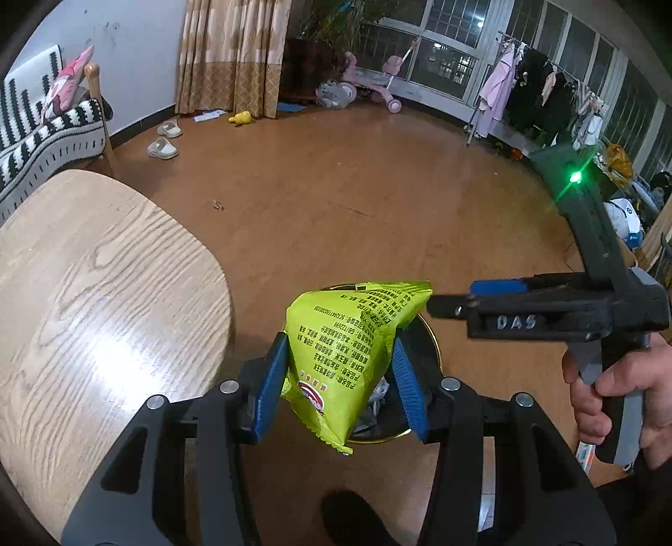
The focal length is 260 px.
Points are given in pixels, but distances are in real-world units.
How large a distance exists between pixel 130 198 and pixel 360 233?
749 millimetres

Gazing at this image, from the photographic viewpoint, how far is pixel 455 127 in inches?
94.39

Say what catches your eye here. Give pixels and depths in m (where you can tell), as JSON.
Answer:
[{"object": "lime-green snack bag", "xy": [350, 349], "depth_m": 0.094}, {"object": "bin", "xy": [434, 349]}, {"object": "light wooden table", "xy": [96, 303]}, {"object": "small scrap", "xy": [218, 205], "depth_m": 0.855}]

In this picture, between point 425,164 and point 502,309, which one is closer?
point 502,309

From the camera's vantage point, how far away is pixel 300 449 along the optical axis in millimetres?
442

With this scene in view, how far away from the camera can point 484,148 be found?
210.1 cm

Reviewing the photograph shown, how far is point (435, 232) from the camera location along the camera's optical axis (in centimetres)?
97.4

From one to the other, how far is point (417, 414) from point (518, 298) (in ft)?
0.27

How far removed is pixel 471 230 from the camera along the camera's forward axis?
3.432 feet

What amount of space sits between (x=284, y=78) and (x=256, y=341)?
2.02m

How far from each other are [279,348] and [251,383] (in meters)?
0.02

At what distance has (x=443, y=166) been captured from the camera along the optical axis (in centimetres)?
146.4

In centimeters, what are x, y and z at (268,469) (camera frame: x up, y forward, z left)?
(-40.1, 40.1, 14.0)

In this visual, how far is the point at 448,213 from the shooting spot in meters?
1.09

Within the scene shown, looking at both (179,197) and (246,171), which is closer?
(179,197)

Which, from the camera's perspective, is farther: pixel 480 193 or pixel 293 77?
pixel 293 77

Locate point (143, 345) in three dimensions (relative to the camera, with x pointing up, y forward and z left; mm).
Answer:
(-44, 117, 116)

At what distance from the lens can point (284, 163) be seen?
1109 mm
